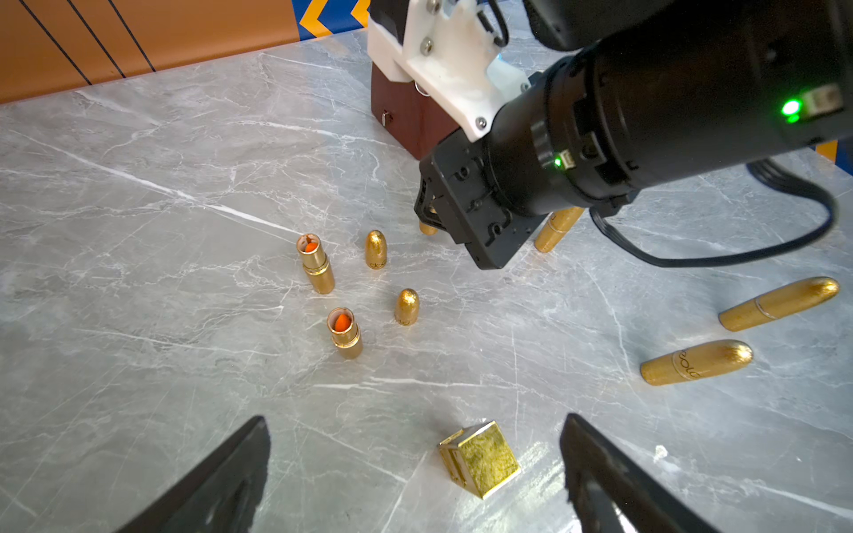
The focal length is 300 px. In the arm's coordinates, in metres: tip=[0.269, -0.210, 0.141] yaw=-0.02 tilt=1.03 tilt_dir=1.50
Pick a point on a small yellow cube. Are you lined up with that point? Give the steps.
Small yellow cube: at (481, 463)
Where the gripper would land, going straight down: (400, 445)
Error right in the picture ≈ 0.035 m
Error up in the picture ≈ -0.009 m
Picture right, in the arm's axes = (cos(yaw), sin(yaw)) = (cos(-0.02), sin(-0.02)) = (1.000, -0.020)
Picture up, in the arm's axes = (-sin(yaw), cos(yaw)) = (0.020, 1.000)
Move = error right × picture right + error up × picture up = 0.035 × (1.000, -0.020) + (-0.009) × (0.020, 1.000) = (0.035, -0.010) m
Target = tip + move = (0.269, -0.210) + (0.035, -0.010) = (0.304, -0.220) m
Distance to move = √(0.035² + (-0.010)²) = 0.036 m
Lined up (within 0.02 m)? 0.036 ≥ 0.02, so no
